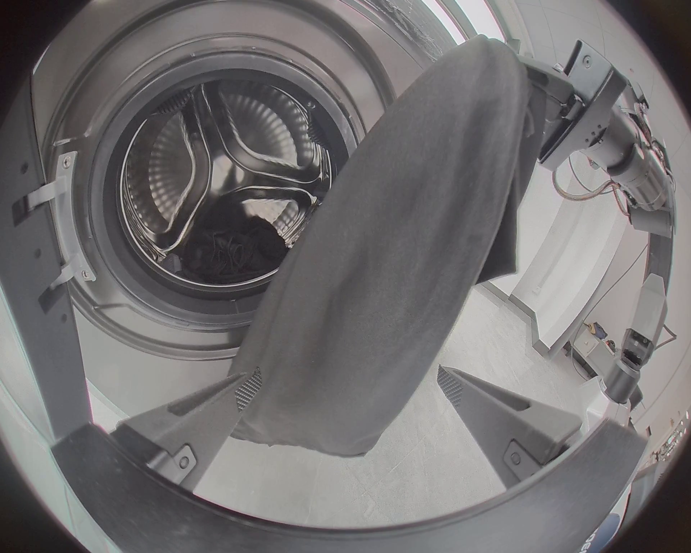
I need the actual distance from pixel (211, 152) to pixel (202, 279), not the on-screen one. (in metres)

Somewhere around 0.265m.

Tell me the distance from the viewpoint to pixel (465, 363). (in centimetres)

Looks like 76.0cm.

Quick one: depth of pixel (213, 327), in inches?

I'd say 8.9in.

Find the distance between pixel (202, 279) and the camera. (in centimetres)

31.1cm.

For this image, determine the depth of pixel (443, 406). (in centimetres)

53.5cm from the camera.

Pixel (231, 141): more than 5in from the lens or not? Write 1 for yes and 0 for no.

1

